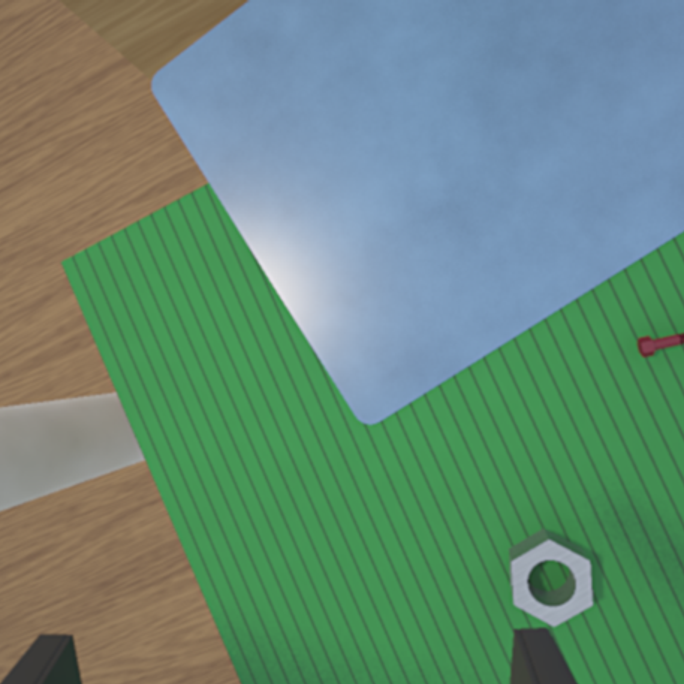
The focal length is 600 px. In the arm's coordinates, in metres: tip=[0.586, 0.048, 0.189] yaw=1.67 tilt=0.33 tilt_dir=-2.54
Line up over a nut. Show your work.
Nut: at (559, 597)
Where the gripper would land: (418, 429)
Offset right in the picture ≈ 0.074 m
Offset up in the picture ≈ -0.086 m
Picture right, in the arm's axes = (cos(yaw), sin(yaw)) = (cos(1.67), sin(1.67)) = (-0.099, 0.995)
Picture up, in the arm's axes = (-sin(yaw), cos(yaw)) = (-0.995, -0.099)
Move = offset right × picture right + offset up × picture up = 0.074 × (-0.099, 0.995) + (-0.086) × (-0.995, -0.099) = (0.078, 0.082) m
Target = tip + move = (0.586, 0.048) + (0.078, 0.082) = (0.664, 0.130) m
Distance to move = √(0.078² + 0.082²) = 0.113 m
Lined up already (within 0.02 m)? 0.113 ≥ 0.02, so no
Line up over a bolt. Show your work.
Bolt: at (674, 340)
Where the gripper would land: (418, 429)
Offset right in the picture ≈ 0.131 m
Offset up in the picture ≈ 0.048 m
Picture right, in the arm's axes = (cos(yaw), sin(yaw)) = (cos(1.67), sin(1.67)) = (-0.099, 0.995)
Picture up, in the arm's axes = (-sin(yaw), cos(yaw)) = (-0.995, -0.099)
Move = offset right × picture right + offset up × picture up = 0.131 × (-0.099, 0.995) + 0.048 × (-0.995, -0.099) = (-0.061, 0.126) m
Target = tip + move = (0.586, 0.048) + (-0.061, 0.126) = (0.525, 0.174) m
Distance to move = √((-0.061)² + 0.126²) = 0.140 m
Lined up already (within 0.02 m)? 0.140 ≥ 0.02, so no
